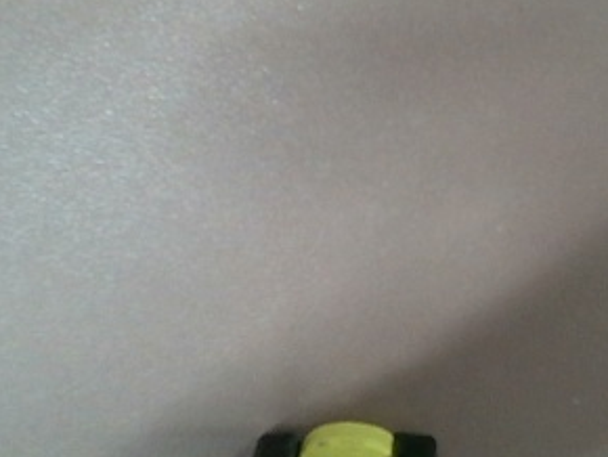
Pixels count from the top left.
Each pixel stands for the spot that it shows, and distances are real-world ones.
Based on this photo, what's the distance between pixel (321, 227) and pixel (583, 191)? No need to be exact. 5 cm
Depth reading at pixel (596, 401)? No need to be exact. 15 cm
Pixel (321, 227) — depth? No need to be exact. 15 cm
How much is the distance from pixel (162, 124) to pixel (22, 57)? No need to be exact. 3 cm
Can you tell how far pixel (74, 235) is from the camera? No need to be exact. 16 cm
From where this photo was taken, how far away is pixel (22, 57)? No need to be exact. 16 cm
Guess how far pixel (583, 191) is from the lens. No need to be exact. 14 cm
